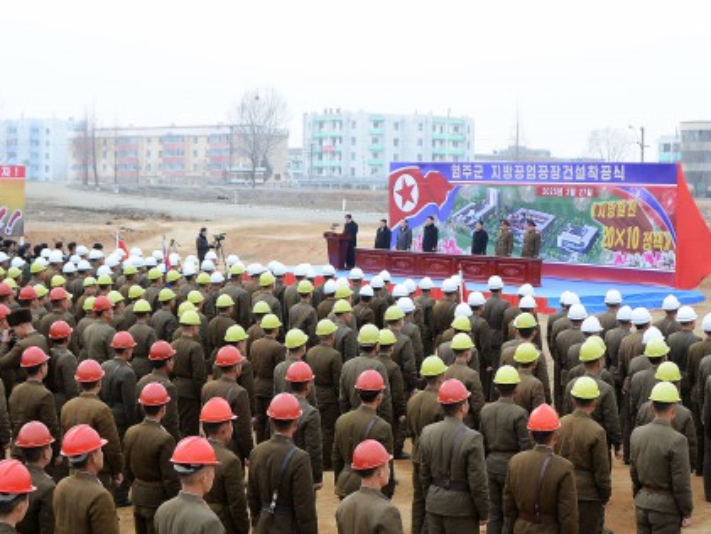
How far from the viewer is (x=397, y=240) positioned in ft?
96.8

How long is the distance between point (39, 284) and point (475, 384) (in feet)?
27.8

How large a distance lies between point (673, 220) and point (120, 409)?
51.3ft

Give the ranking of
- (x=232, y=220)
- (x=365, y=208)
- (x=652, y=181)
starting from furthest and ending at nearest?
(x=365, y=208) > (x=232, y=220) > (x=652, y=181)

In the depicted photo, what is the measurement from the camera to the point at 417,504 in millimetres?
11236

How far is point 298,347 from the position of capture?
11698 millimetres

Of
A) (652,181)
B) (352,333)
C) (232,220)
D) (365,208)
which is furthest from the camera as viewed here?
(365,208)

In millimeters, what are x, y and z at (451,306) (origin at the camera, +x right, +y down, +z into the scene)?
(1326, 543, 16471)

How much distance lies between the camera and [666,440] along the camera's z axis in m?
8.89

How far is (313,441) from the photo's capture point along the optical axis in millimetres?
10273

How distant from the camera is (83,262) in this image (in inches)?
825

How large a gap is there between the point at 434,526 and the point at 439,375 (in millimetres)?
1792

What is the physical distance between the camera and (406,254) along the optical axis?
27555mm

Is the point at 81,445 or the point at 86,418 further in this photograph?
the point at 86,418

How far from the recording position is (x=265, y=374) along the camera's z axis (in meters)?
13.5

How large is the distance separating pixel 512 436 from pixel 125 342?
424 cm

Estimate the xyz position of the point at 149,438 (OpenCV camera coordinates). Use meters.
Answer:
(-1.49, 1.25, 8.89)

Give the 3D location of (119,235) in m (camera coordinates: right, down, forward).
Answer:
(-9.68, -1.29, 50.05)

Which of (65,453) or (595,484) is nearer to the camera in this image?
(65,453)

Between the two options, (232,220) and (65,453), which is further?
(232,220)

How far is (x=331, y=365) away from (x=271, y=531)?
5.07 metres

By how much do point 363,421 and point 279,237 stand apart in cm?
3866

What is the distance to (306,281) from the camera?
55.3 feet
